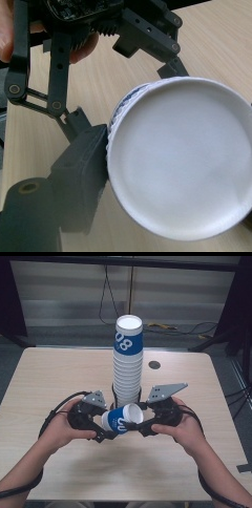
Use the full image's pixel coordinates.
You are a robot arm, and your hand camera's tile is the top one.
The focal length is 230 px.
Which is farther from the spot the photo was taken from, the spot at (x=116, y=149) or the spot at (x=17, y=70)? spot at (x=17, y=70)
how far the white base disc at (x=187, y=157) from the spot at (x=225, y=175)
Report lengths in centimeters. Just the number. 1.6
What depth does the camera see the white base disc at (x=187, y=157) at? Report lengths in centimeters. Just the number. 8.3
What distance is the spot at (x=99, y=218) from the camera at? Report lengths in centimeters. Just the number. 23.6
